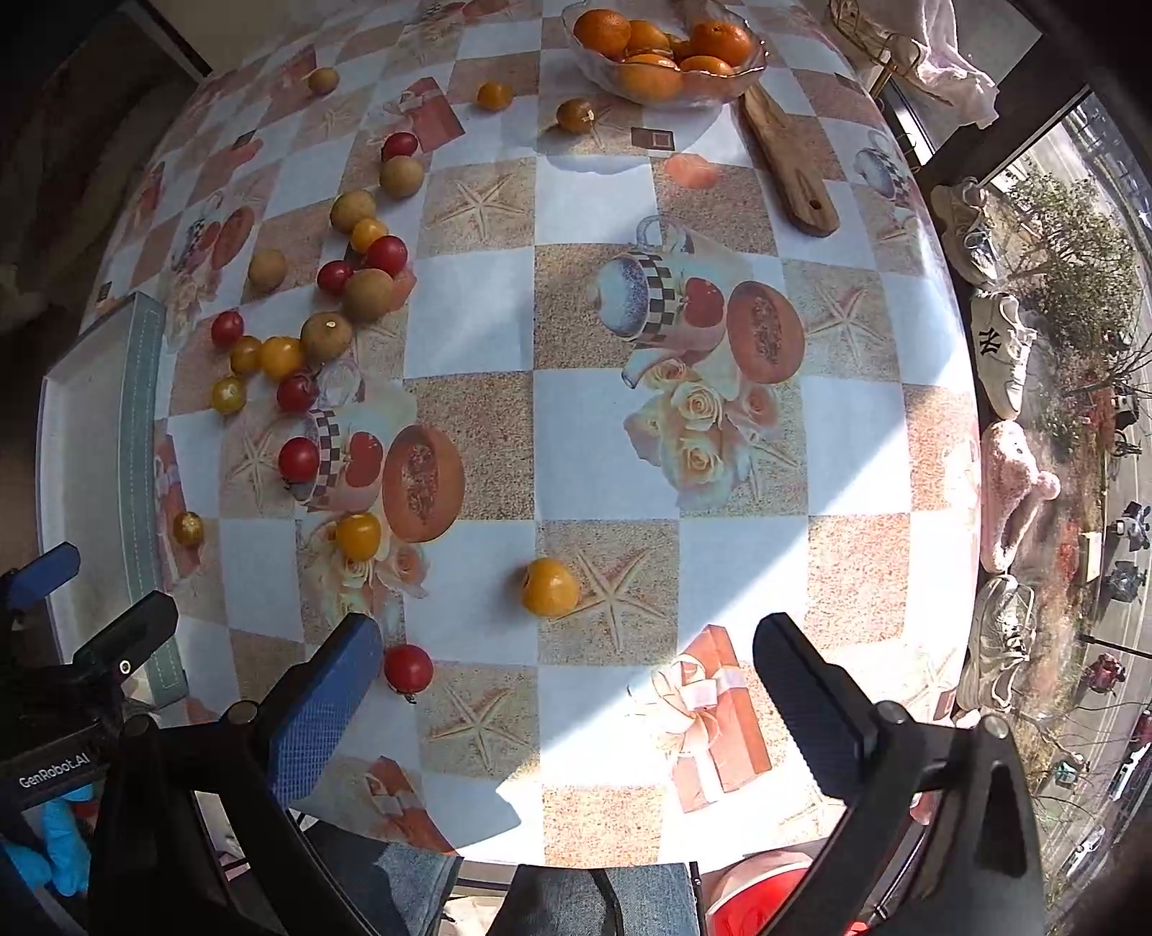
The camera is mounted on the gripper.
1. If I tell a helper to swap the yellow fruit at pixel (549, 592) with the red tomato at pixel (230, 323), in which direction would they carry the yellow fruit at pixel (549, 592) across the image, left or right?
Left.
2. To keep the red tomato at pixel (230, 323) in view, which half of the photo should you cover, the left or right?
Right.
